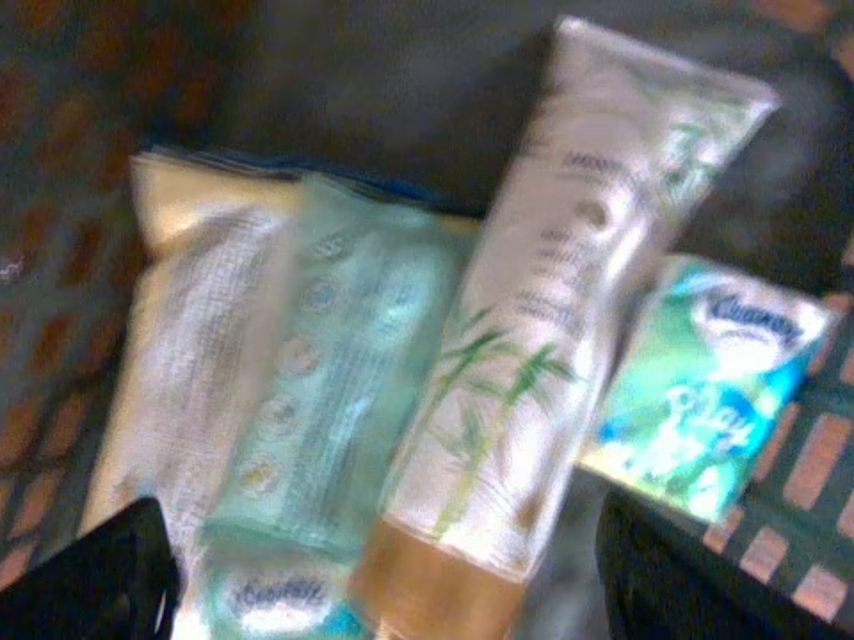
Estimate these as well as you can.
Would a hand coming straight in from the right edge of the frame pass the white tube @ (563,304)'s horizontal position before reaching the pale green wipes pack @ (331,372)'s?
yes
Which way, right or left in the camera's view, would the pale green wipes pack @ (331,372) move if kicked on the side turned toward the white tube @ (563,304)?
left
